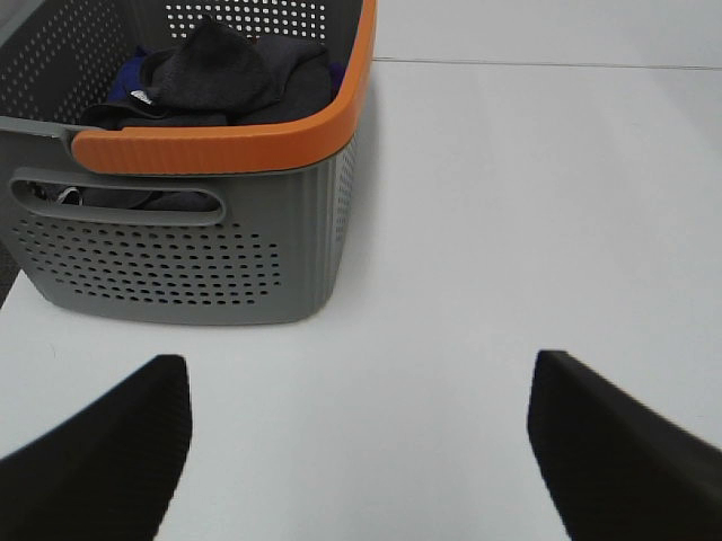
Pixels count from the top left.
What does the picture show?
A grey perforated plastic basket with an orange rim holds dark fabric items on a white surface, with dark gripper fingers at the bottom edge.

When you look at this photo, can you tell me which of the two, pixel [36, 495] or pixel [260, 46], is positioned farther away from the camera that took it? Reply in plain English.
Pixel [260, 46] is the farther one.

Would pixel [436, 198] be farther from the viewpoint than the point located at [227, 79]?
yes

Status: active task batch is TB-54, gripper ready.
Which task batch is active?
The active task batch is TB-54.

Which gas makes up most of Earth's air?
Nitrogen

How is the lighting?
The scene is brightly and evenly lit.

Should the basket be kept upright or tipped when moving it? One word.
Upright

